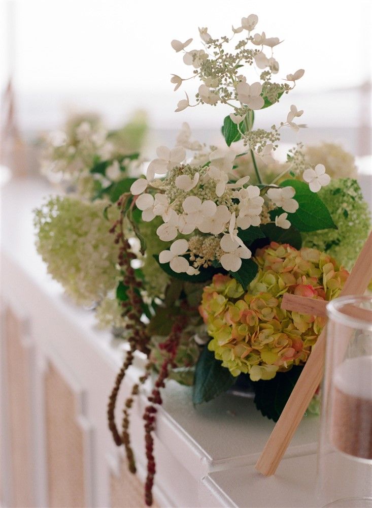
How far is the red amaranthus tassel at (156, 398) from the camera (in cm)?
73.1
